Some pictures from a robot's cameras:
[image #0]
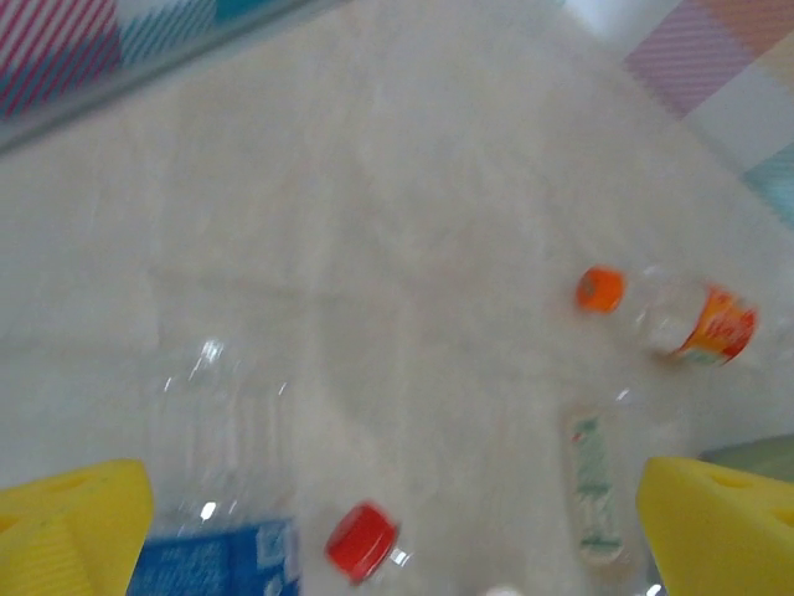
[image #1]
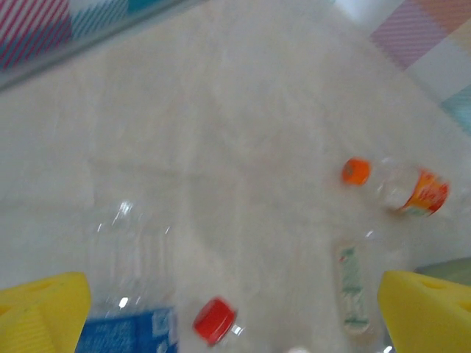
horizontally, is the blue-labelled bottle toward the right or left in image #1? left
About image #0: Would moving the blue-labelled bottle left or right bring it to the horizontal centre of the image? right
